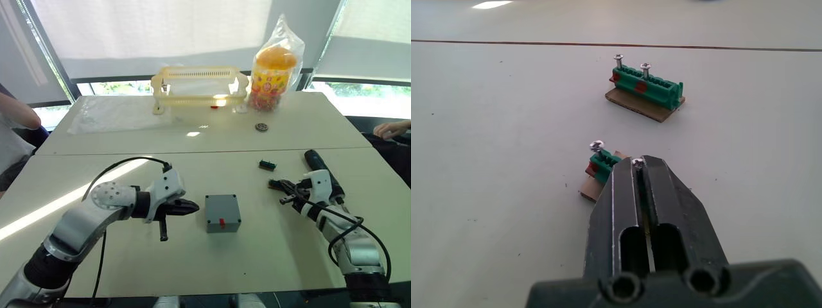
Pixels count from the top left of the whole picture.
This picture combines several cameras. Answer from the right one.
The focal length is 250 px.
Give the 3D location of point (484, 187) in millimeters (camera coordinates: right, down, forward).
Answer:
(-65, 17, 124)

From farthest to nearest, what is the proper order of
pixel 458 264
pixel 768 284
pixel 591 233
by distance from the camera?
pixel 458 264 > pixel 591 233 > pixel 768 284

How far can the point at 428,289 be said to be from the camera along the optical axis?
92 mm

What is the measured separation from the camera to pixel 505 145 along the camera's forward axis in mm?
143

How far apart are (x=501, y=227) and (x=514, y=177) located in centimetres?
2.7

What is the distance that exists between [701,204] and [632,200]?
0.02 meters

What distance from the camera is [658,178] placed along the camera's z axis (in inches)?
3.12

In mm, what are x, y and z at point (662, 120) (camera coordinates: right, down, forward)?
(29, -20, 152)

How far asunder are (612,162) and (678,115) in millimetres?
64

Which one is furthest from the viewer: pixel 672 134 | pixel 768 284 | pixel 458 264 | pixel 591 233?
pixel 672 134

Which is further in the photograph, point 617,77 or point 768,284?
point 617,77

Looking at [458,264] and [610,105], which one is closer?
[458,264]

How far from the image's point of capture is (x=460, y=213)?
0.11 meters

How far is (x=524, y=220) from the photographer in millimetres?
112

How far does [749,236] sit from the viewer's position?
103mm

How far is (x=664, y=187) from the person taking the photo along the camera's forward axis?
0.246 feet

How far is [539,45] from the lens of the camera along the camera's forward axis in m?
0.22

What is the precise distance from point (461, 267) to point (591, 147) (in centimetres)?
7.1

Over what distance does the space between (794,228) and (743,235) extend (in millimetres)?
24

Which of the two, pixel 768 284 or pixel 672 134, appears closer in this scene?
pixel 768 284

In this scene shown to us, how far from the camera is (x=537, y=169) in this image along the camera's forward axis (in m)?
0.13

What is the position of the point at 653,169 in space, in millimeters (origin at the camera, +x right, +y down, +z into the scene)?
(13, 6, 87)
